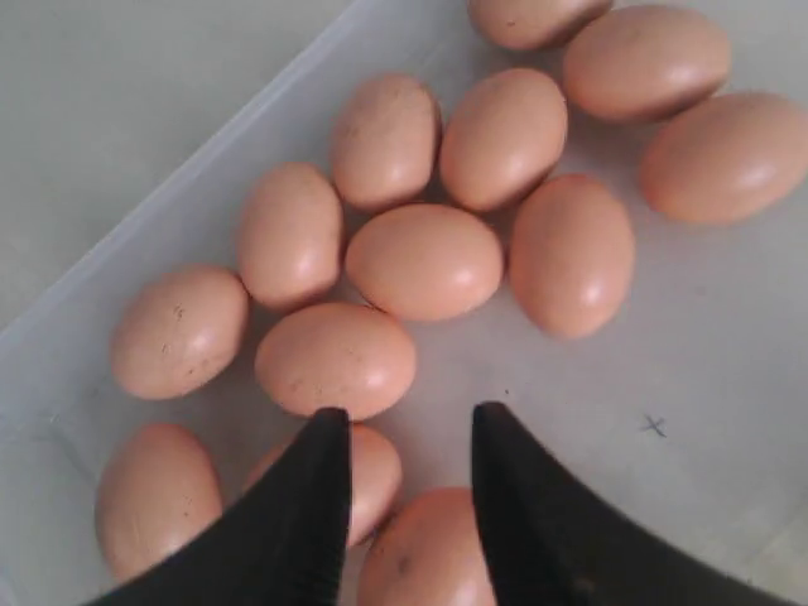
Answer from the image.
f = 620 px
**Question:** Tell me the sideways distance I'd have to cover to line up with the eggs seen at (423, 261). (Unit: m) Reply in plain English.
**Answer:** Approximately 0.007 m right.

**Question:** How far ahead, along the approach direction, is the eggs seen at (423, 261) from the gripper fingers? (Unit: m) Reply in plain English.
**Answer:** 0.100 m in the pointing direction.

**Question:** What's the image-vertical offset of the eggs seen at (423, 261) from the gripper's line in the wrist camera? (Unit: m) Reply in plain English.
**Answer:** Looks like 0.004 m up.

